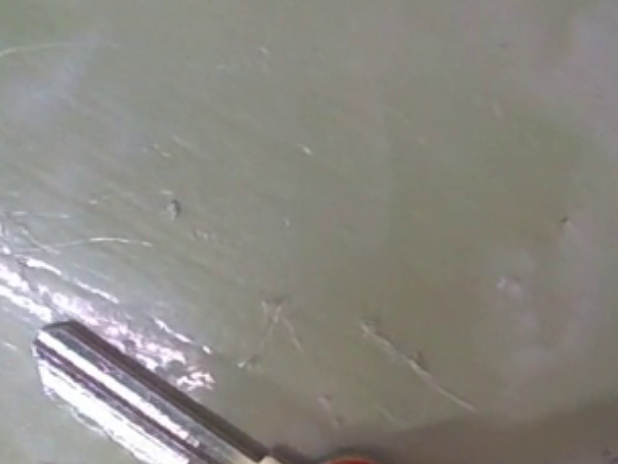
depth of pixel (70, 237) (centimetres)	9
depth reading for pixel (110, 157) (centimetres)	9
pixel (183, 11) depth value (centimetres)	9
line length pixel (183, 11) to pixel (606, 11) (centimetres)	4
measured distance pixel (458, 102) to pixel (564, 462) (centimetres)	4
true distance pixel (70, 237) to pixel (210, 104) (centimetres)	2
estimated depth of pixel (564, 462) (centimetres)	9
